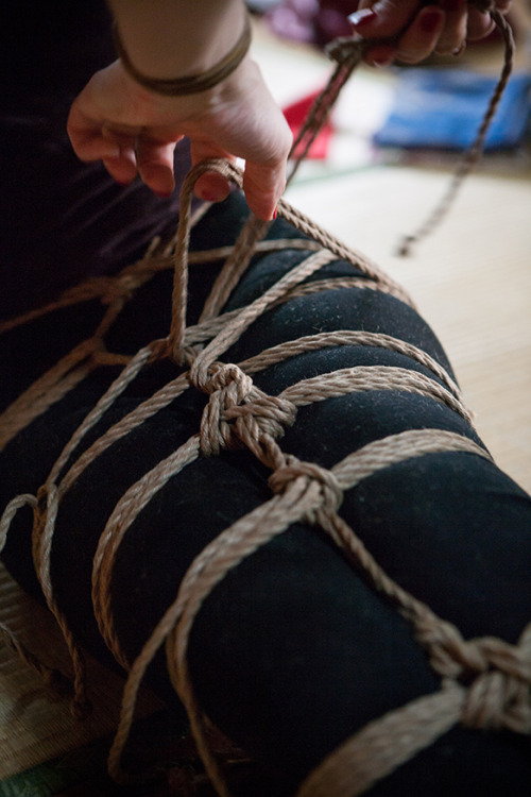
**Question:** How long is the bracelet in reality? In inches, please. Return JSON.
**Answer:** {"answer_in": 2.1}

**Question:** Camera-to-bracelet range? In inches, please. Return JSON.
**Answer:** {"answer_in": 19.8}

